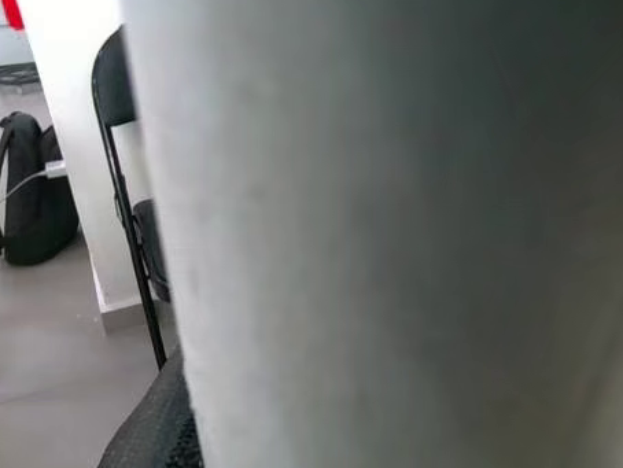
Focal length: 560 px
Query: What is the depth value of the leg at (417, 205)?
A: 5.0cm B: 3.3cm
Result: A
Query: What is the depth value of point (173, 467)?
A: 3.7cm B: 6.6cm
Result: B
Query: What is the depth value of point (426, 302)?
A: 5.3cm B: 2.0cm C: 3.3cm
Result: A
